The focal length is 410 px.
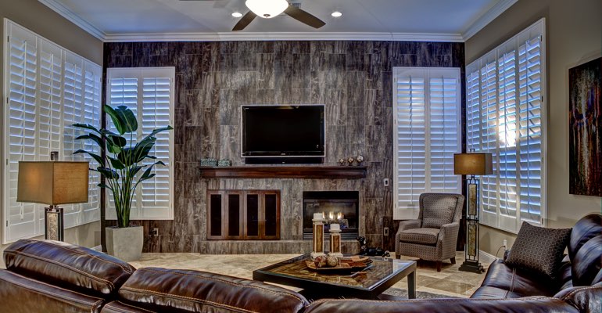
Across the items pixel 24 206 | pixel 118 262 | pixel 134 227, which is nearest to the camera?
pixel 118 262

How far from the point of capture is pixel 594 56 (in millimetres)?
3389

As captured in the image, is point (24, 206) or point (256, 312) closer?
point (256, 312)

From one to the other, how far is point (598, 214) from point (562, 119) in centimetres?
104

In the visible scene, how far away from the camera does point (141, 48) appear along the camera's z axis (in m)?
6.07

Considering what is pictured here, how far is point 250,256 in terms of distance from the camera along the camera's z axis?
18.6 feet

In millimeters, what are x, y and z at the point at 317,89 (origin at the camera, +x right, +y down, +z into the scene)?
(236, -983, 6016)

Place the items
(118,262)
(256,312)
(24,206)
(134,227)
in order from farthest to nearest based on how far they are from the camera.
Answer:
(134,227) > (24,206) > (118,262) > (256,312)

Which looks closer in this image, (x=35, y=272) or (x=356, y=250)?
(x=35, y=272)

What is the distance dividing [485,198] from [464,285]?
4.81 feet

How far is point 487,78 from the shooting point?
526cm

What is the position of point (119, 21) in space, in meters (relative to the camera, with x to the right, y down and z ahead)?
(-2.43, -1.80, 5.46)

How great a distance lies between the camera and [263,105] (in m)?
6.00

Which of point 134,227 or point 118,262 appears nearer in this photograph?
point 118,262

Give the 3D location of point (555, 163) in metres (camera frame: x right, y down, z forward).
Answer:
(2.42, 0.07, 3.89)

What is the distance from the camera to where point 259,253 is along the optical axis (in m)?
5.80

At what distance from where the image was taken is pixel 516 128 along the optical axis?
4.52m

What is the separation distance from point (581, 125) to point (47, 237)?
435cm

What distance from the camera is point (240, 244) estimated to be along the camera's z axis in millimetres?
5793

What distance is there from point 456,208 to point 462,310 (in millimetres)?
4613

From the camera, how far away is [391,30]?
231 inches

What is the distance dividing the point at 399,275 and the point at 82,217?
170 inches

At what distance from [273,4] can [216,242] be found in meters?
3.54
